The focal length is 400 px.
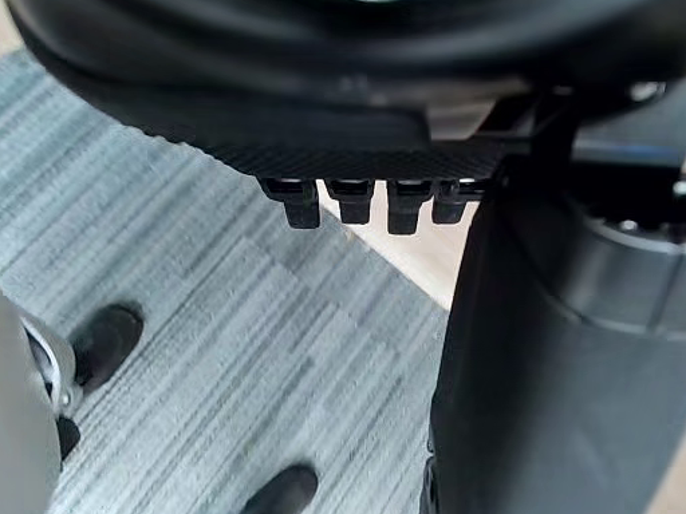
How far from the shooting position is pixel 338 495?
57.8cm

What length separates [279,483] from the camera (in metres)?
0.546

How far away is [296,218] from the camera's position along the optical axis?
150 mm

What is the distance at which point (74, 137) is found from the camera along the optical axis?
0.569 m

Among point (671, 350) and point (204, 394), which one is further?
point (204, 394)

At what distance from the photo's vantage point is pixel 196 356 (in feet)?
1.850

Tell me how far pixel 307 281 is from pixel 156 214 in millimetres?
223

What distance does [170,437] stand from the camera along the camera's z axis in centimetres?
53.9

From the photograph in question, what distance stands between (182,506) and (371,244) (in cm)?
45.8

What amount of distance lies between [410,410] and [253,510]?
27.0cm

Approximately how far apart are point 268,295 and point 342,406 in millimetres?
205

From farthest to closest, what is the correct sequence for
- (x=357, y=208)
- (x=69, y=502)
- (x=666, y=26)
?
1. (x=69, y=502)
2. (x=357, y=208)
3. (x=666, y=26)

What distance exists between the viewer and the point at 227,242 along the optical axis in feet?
1.965

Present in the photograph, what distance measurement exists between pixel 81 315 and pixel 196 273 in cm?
14.4

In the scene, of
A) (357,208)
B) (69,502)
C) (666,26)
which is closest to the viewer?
(666,26)

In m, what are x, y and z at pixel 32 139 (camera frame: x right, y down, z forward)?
(-0.387, -0.145, 0.557)

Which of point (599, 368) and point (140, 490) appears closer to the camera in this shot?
point (599, 368)

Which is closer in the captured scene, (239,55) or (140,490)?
(239,55)

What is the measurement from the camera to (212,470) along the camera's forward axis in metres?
0.544

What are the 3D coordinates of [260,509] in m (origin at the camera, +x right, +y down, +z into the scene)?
(-0.112, 0.341, 0.525)

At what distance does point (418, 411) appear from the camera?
63.3 centimetres

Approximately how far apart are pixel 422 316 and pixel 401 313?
0.132 ft

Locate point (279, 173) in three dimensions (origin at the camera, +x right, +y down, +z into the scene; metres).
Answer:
(-0.014, -0.018, 0.091)
